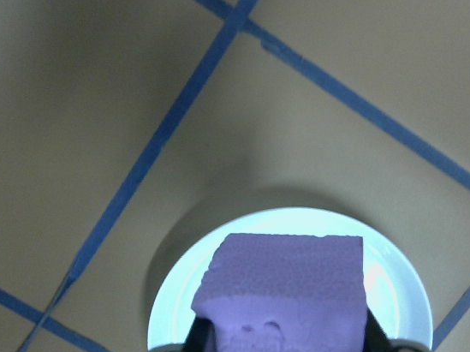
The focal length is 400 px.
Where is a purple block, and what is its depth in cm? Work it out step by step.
Pixel: (282, 297)
Opposite edges: (193, 308), (365, 308)
Size in pixels = 365 - 193 = 172 px
Actual size ≈ 5.8 cm
Distance from the camera = focal length * actual size / size in pixels = 400 * 5.8 / 172 = 13.5 cm
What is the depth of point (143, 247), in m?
0.27
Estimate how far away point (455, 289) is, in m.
0.28
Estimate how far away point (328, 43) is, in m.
0.25
